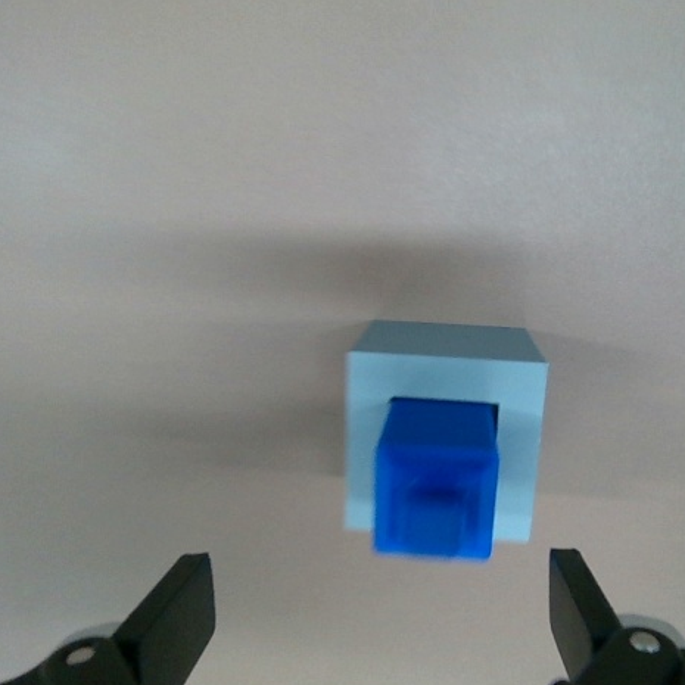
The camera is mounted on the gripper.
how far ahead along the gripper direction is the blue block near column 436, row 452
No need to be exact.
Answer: 2 inches.
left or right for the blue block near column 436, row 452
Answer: Right.
